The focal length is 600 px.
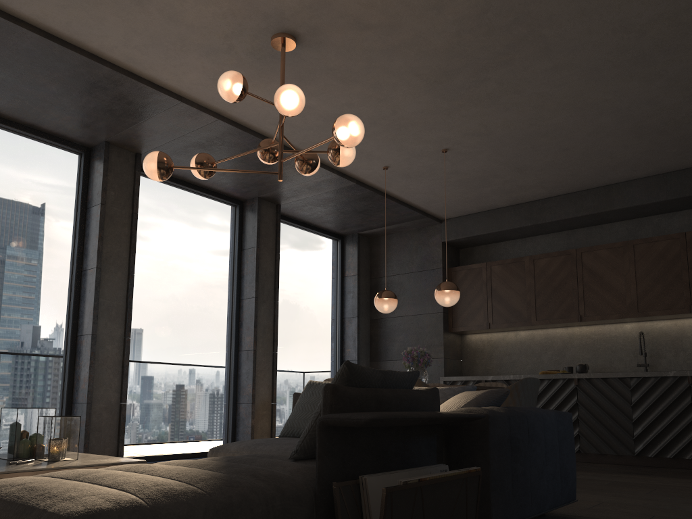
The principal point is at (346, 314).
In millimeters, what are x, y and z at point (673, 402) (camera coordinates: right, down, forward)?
(3259, 878, 5940)

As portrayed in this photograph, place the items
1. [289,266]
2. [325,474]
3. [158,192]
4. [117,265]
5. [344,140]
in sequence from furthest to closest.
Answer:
[289,266] > [158,192] > [117,265] > [344,140] > [325,474]

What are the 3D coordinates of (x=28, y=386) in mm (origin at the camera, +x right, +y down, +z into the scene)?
(-2709, 621, 5096)

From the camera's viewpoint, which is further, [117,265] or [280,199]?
[280,199]

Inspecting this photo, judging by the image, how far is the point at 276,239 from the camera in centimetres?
720

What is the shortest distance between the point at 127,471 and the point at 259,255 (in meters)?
4.99

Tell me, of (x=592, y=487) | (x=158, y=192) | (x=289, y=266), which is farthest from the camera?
(x=289, y=266)

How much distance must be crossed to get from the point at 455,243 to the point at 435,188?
4.57 ft

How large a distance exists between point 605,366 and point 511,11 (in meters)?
4.51

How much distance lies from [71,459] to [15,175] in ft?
10.6

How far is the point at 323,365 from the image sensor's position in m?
8.10

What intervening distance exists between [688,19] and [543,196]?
3315 mm

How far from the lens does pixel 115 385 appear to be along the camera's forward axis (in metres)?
5.42

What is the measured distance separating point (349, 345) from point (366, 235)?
1.61 meters

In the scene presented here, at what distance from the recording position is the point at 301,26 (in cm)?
391

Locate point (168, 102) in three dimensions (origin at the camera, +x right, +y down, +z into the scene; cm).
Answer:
(-143, -171, 481)

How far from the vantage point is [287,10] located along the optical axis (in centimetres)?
375

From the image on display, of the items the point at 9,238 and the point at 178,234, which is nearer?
the point at 9,238

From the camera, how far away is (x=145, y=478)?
1855 millimetres

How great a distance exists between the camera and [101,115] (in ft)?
16.5

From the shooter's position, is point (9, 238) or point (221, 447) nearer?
point (221, 447)

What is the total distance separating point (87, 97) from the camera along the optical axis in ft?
15.6

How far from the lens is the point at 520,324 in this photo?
728cm
